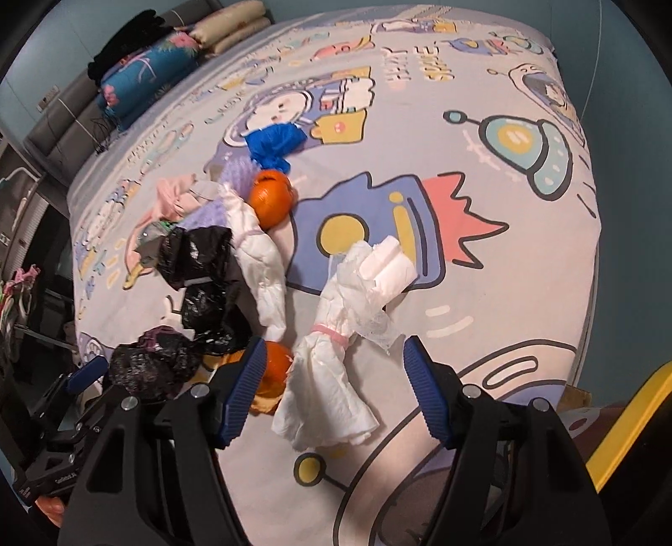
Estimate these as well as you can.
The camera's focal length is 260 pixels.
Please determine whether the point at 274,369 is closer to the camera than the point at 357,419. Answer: No.
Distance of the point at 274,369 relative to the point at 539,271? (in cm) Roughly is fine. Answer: Around 21 cm.
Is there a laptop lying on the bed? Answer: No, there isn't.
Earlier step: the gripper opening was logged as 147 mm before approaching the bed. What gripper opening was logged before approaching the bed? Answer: The logged gripper opening was 147 mm.
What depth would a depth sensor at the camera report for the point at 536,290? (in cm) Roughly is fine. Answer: Around 15 cm.
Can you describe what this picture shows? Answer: A black gripper with blue pads reaches over a bed with a cartoon space-themed sheet, where crumpled bags, white bundles and orange items are scattered.
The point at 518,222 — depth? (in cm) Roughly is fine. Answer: Around 17 cm.
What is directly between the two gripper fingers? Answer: A white bundle with a pink tie
